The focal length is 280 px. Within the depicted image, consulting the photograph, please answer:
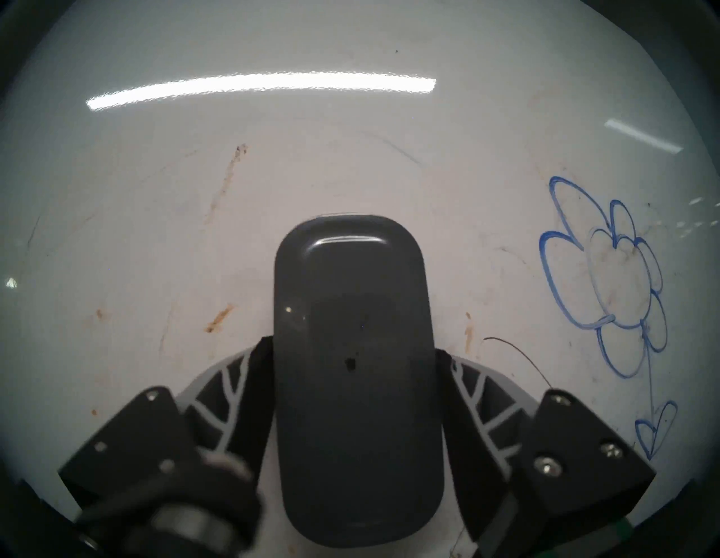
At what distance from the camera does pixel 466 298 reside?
14.0cm

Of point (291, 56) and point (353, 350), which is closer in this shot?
point (353, 350)

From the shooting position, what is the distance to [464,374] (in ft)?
0.303

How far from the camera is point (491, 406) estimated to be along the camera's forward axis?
79mm

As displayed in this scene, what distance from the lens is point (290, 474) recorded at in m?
0.080

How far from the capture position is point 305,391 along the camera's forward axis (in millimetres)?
84

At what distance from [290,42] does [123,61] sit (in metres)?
0.120

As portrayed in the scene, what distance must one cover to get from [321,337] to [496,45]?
0.289 m

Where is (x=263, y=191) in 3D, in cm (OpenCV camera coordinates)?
(-4.8, -4.3, 13.4)

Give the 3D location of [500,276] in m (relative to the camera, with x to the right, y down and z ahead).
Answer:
(0.079, 0.000, 0.147)

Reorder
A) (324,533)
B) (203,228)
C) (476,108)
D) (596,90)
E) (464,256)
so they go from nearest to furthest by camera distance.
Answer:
(324,533)
(203,228)
(464,256)
(476,108)
(596,90)

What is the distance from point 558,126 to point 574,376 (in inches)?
7.49

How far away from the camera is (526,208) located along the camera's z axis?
16.3cm

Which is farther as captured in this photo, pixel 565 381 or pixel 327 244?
pixel 565 381

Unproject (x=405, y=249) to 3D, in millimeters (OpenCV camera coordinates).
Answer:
(19, -11, 110)

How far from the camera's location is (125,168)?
0.123 meters

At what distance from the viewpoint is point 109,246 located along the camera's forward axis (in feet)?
0.372

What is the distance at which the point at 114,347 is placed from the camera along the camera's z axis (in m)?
0.104

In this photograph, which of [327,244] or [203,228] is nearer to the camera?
[327,244]

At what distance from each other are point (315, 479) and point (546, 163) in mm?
227

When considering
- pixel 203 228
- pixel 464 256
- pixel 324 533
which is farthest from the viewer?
pixel 464 256

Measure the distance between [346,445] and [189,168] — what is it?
0.144 meters

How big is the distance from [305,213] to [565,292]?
6.23 inches
